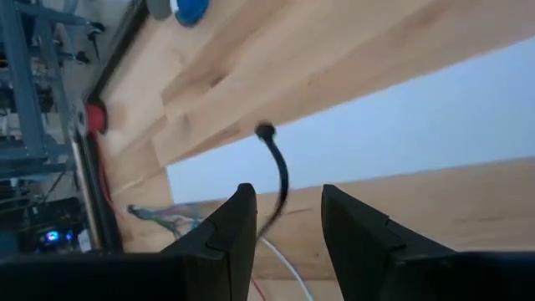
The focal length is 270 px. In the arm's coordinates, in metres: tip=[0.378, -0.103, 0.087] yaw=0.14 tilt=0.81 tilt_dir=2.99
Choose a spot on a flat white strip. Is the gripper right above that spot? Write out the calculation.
Flat white strip: at (401, 118)
Going straight down, the gripper lands at: (382, 166)
Offset right in the picture ~ 0.009 m
Offset up in the picture ~ 0.031 m
Picture right, in the arm's axes = (cos(yaw), sin(yaw)) = (cos(0.14), sin(0.14)) = (0.990, 0.140)
Picture up, in the arm's axes = (-sin(yaw), cos(yaw)) = (-0.140, 0.990)
Move = offset right * picture right + offset up * picture up = 0.009 * (0.990, 0.140) + 0.031 * (-0.140, 0.990) = (0.005, 0.032) m
Goal = tip + move = (0.378, -0.103) + (0.005, 0.032) = (0.383, -0.071) m
Distance to move = sqrt(0.005**2 + 0.032**2) = 0.032 m
Lined up (within 0.02 m)? 0.032 >= 0.02, so no
